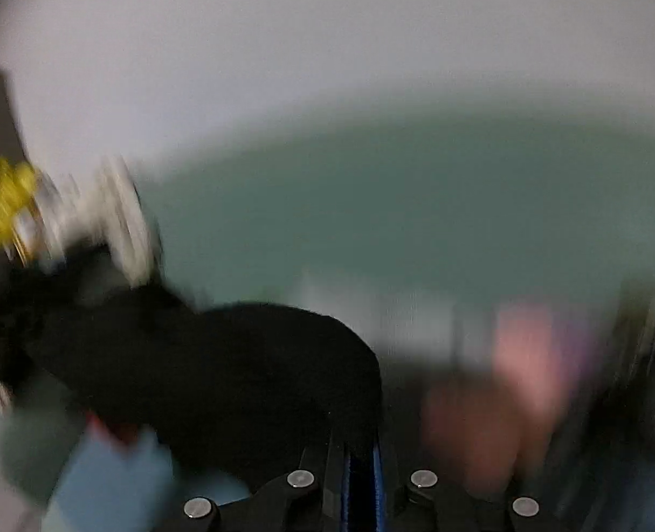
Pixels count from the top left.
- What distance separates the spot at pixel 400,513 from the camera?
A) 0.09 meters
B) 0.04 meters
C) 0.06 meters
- C)
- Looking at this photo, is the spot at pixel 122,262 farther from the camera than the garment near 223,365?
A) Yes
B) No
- A)
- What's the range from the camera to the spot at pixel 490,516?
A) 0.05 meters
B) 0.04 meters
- A)
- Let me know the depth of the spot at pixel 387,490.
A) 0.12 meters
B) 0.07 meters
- B)
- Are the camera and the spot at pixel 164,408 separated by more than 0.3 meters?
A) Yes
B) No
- B)
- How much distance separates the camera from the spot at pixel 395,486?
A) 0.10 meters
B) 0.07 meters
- B)
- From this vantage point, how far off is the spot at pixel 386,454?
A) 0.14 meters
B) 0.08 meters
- B)
